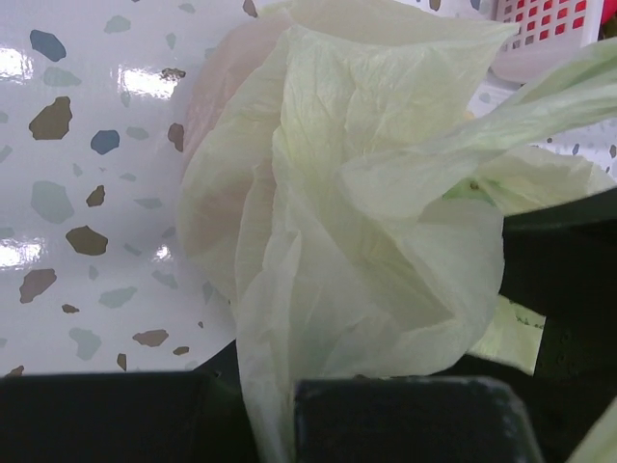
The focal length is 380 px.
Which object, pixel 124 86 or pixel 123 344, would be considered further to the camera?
pixel 123 344

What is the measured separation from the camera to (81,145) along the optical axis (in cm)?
20.3

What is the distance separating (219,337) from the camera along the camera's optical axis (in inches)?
10.43

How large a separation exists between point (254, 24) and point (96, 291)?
190 millimetres

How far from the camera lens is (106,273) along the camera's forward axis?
22.1 centimetres

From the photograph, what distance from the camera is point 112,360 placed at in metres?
0.231

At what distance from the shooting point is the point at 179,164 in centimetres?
23.0

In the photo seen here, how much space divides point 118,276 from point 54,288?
1.28 inches

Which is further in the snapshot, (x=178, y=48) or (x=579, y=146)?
(x=579, y=146)

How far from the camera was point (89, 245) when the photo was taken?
0.701 feet

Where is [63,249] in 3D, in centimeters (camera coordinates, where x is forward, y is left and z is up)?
(20.8, 14.1, -0.8)

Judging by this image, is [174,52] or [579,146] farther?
[579,146]

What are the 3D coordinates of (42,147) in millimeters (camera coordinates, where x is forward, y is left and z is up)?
(194, 142, 46)

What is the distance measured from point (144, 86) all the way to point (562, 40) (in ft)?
0.942

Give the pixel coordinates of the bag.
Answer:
(365, 241)

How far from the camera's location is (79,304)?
21.7cm

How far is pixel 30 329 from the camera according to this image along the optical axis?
0.207 metres

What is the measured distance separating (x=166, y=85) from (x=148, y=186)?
6.0cm
